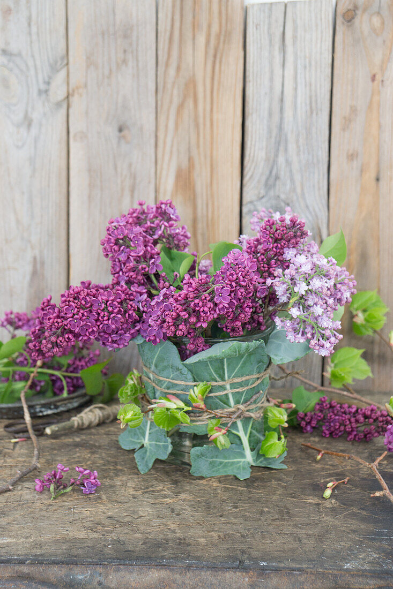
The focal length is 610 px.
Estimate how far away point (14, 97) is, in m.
0.759
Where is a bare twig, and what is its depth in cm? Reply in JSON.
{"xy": [331, 389], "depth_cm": 63.6}
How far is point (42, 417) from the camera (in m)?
0.695
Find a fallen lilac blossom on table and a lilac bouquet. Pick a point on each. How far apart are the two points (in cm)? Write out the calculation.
Fallen lilac blossom on table: at (63, 487), depth ≈ 52.9 cm
Lilac bouquet: at (191, 323), depth ≈ 49.7 cm
Gap across the image ≈ 18.3 cm
Depth gap = 52.9 − 49.7 = 3.2 cm
Total distance = √(gap across the image² + depth gap²) = √(18.3² + 3.2²) = 18.6 cm
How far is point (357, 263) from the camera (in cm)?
73.6
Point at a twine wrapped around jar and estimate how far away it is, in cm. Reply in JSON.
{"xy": [222, 413], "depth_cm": 53.6}
